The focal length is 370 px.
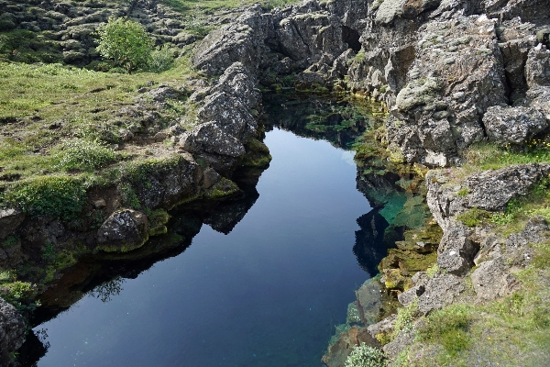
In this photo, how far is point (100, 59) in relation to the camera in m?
74.4

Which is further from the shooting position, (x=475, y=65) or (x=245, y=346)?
(x=475, y=65)

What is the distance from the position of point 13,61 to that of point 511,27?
2660 inches

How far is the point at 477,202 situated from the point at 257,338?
15.1 metres

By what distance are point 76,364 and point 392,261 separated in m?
20.5

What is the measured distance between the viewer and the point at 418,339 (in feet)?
51.9

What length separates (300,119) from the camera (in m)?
69.8

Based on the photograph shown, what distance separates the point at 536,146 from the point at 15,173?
121ft

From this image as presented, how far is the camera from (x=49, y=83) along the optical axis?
163ft

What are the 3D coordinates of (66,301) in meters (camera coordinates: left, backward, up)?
(13.45, -23.94, -7.60)

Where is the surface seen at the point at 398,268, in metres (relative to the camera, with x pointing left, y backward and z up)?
(-8.47, -25.50, -5.83)

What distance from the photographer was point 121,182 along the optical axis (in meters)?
30.3

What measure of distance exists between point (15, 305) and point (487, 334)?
24027 mm

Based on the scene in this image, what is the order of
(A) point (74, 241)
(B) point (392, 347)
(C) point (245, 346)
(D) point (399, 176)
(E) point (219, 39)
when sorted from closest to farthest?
(B) point (392, 347) < (C) point (245, 346) < (A) point (74, 241) < (D) point (399, 176) < (E) point (219, 39)

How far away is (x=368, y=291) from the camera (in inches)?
960

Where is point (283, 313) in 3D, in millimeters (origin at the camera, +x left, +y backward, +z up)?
(-545, -23234, -8121)

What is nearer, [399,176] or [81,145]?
[81,145]

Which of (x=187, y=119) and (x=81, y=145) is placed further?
(x=187, y=119)

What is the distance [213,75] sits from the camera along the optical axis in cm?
6800

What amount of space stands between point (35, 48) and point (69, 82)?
25.0m

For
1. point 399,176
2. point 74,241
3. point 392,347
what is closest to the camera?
point 392,347

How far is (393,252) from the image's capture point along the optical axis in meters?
27.3

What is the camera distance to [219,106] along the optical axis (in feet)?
142
